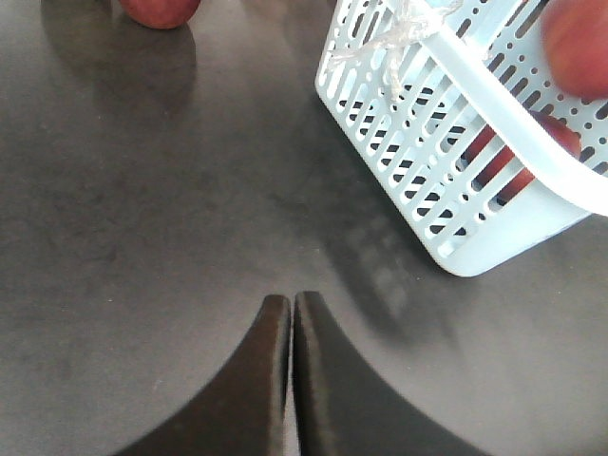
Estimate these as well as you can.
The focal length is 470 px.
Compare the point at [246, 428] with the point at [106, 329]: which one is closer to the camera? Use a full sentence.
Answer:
Of the point at [246, 428] and the point at [106, 329], nearest the camera position is the point at [246, 428].
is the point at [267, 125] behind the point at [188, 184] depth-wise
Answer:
Yes.
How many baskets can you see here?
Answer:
There is one basket.
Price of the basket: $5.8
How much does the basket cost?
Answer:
The basket costs $5.8.
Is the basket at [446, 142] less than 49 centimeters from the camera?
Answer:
Yes.
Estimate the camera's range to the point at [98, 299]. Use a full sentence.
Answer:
Relative to the camera, the point at [98, 299] sits at a depth of 28.4 centimeters.
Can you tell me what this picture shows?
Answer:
A pale plastic basket with holes in its sides sits on a dark surface with round red objects in and near it, and a dark narrow gripper part pokes in from the bottom.
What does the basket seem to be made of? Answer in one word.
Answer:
Plastic
